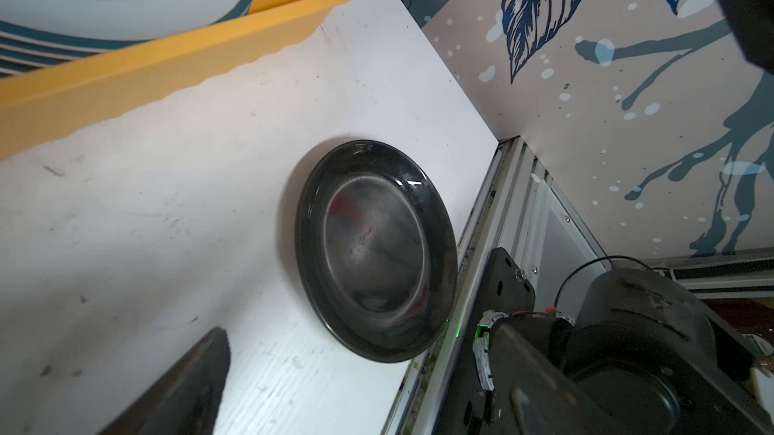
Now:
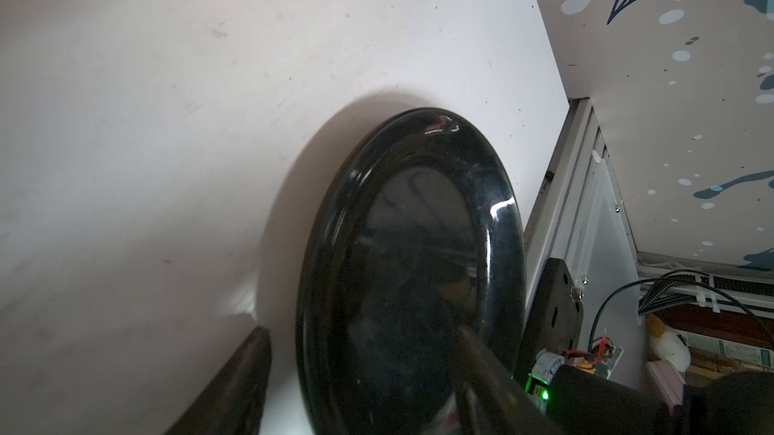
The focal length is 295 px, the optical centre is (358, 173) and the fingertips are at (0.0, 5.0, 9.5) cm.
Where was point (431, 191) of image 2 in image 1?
[366, 185]
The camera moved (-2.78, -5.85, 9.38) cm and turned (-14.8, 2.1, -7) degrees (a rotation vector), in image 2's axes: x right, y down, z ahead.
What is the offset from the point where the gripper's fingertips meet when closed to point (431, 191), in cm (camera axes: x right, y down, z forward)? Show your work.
Same point in image 1: (366, 185)
Lens distortion: small
With the camera's turn undone = (366, 185) rotated by (14.8, -2.1, 7) degrees = (358, 108)
Disparity in y = 108 - 191 = -83 px
Pixels from centre = 108 - 173 = -65 px
Depth = (focal length × move down - pixels from centre × move ahead) / disparity = (295 × (-5.85) - (-65) × 9.38) / (-83) = (-1725.75 - (-609.7)) / (-83) = -1116.05 / (-83) = 13.4 cm
Right of the camera = (x - centre x) × depth / focal length = (431 - 358) × 13.4 / 295 = 3.3 cm
Down from the camera = (y - centre y) × depth / focal length = (191 - 173) × 13.4 / 295 = 0.8 cm
Offset = (right, down, depth) - fingertips = (3.3, 0.8, 13.4) - (0.0, 5.0, 9.5) = (3.3, -4.2, 3.9) cm
Is that point where the fingertips would close? no
